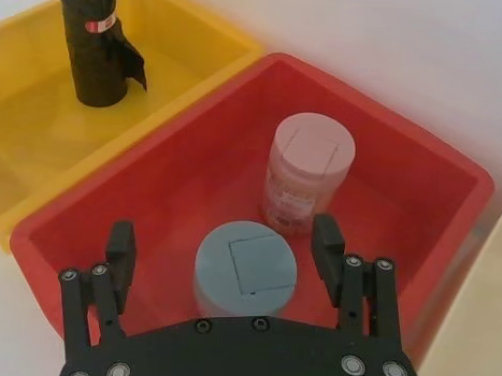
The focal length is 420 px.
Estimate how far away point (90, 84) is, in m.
0.360
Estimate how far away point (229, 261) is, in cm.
20.3
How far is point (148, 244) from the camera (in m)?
0.295
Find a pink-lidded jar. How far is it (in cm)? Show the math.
Location: (313, 147)
Edges: (268, 164), (340, 184)
Size in pixels = √((340 − 268)² + (184 − 164)²) = 75 px
True size ≈ 4.6 cm
Distance = focal length × true size / size in pixels = 420 × 4.6 / 75 = 25.8 cm
